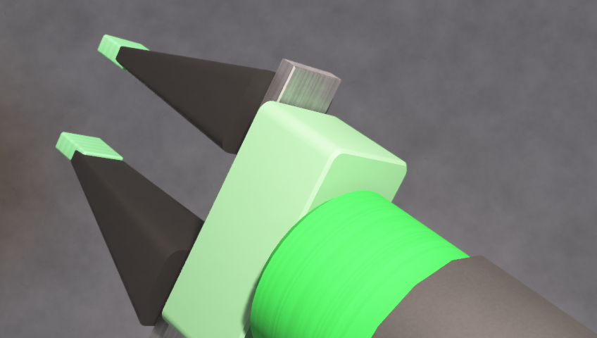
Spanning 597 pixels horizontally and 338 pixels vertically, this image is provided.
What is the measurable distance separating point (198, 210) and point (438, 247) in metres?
1.204

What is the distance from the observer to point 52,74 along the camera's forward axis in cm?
152.4

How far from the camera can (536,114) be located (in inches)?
59.24

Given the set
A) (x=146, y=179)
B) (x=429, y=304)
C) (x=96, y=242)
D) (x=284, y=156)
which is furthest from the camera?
(x=96, y=242)

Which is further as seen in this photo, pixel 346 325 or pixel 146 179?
pixel 146 179

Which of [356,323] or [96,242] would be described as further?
[96,242]

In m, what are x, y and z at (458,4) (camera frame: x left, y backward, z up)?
(-0.242, -1.557, 0.248)

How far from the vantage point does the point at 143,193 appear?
350mm

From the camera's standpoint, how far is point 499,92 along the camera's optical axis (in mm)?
1515

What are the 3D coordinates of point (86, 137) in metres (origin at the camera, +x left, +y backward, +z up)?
(0.077, -0.375, 0.011)

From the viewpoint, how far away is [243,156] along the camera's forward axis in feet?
0.982

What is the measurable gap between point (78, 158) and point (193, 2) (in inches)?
48.33

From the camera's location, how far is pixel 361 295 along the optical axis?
0.857 feet

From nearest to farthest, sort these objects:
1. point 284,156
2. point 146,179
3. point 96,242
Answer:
point 284,156 < point 146,179 < point 96,242

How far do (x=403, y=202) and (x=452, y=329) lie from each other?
48.22 inches

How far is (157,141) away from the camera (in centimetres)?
149.3

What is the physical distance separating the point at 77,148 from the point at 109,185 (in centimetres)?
2.6

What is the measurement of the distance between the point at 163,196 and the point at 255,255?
74 mm

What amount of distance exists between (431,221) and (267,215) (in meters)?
1.184

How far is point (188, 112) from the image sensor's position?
319mm

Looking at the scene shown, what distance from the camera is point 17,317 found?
1418mm

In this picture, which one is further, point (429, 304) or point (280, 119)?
point (280, 119)

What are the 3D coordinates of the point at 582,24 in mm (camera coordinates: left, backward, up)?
(-426, -1547, 217)
